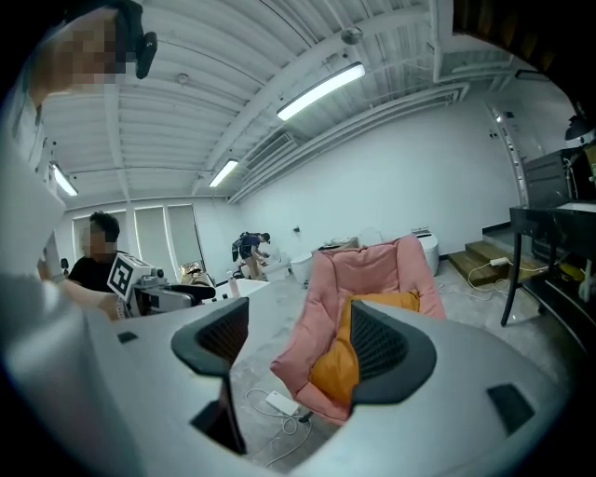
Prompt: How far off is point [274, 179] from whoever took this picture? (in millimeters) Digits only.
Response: 3507

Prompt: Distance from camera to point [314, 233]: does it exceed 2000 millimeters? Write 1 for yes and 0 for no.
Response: 1

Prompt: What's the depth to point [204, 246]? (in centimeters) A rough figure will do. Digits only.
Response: 364

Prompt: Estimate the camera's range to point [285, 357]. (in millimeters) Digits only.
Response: 419

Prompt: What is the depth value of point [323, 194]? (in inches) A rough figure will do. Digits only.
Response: 111

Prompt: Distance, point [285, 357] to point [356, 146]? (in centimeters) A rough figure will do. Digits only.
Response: 301

